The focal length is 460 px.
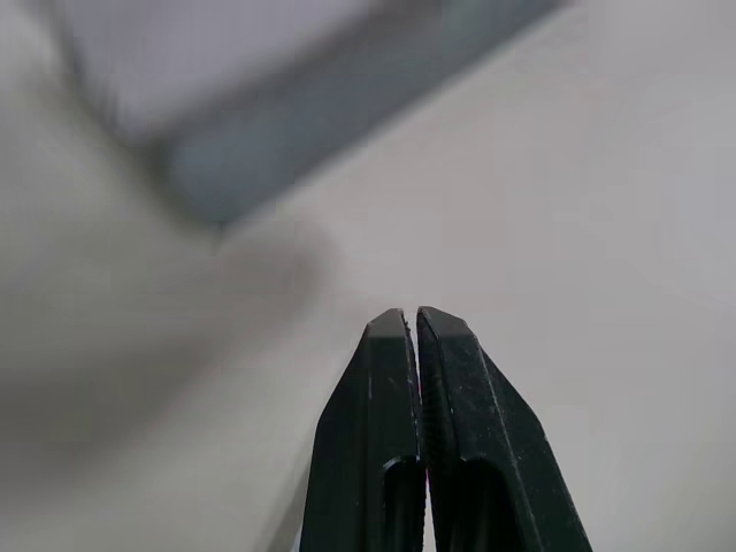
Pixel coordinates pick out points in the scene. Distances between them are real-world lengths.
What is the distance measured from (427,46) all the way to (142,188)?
0.082m

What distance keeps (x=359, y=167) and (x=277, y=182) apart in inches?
0.86

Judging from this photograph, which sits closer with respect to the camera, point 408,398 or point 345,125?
point 408,398

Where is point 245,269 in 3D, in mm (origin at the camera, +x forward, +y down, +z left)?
(114, -3, 31)

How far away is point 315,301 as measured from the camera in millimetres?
117

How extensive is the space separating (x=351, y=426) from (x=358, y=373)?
1.0cm

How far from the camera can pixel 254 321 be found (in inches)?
4.47

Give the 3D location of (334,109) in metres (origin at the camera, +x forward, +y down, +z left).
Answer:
(0.115, -0.044, 0.009)

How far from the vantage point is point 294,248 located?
0.117 m

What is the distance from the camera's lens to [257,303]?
11.4cm

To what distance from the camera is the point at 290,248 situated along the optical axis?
4.58 inches

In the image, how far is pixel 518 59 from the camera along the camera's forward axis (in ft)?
0.427

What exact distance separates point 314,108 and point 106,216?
57mm

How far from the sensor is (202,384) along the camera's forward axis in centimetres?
11.0

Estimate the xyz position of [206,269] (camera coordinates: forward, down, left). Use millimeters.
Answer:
(112, -3, 40)

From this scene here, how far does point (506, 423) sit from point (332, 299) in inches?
2.47

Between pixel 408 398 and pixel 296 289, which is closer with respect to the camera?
pixel 408 398

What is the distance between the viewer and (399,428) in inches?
2.49

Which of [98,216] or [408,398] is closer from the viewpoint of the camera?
[408,398]

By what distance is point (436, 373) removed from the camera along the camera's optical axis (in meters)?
0.073

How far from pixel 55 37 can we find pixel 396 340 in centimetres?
10.5
